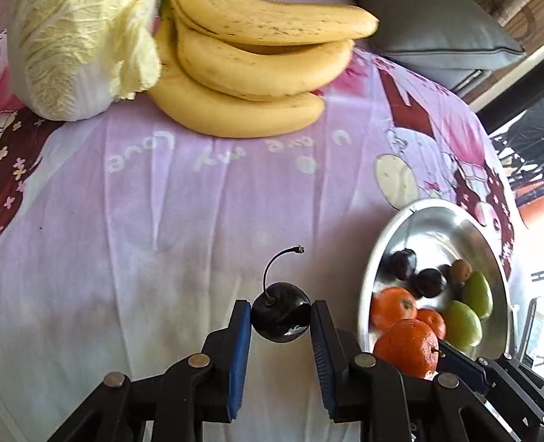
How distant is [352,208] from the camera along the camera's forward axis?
0.228 m

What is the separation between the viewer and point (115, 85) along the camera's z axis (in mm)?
161

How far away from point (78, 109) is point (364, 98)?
29.5 centimetres

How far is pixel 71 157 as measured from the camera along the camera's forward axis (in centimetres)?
17.3

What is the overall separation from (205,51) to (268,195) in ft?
0.390

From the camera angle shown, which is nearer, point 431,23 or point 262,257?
point 262,257

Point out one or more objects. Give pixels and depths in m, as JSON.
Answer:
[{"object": "dark cherry", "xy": [280, 318], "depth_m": 0.117}, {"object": "bowl", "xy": [423, 216], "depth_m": 0.230}]

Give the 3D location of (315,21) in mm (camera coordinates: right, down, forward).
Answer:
(32, -153, 171)

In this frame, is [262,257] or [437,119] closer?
[262,257]

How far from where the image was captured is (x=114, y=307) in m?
0.153

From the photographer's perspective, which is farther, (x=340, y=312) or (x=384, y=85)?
(x=384, y=85)

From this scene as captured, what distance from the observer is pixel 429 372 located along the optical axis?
0.112 m

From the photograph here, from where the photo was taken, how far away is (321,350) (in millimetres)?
95

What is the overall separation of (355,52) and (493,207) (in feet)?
0.996

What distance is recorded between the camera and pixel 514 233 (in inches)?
12.37

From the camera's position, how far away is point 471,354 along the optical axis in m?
0.226

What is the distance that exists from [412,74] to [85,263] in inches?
19.77

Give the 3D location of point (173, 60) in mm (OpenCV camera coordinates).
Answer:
(-73, -119, 171)
